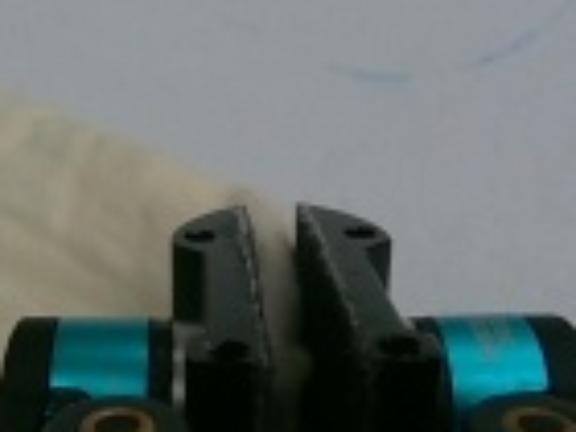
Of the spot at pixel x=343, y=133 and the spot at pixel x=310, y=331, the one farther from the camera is the spot at pixel x=343, y=133.
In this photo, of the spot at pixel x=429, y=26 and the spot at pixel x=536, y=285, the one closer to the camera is the spot at pixel x=536, y=285.
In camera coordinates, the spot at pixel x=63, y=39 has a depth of 15.6 centimetres.
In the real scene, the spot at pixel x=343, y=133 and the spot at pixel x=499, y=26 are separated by 3.8 centimetres, point to point.
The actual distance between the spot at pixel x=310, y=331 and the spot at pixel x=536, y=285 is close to 5.4 centimetres.
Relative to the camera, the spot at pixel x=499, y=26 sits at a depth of 16.6 centimetres.
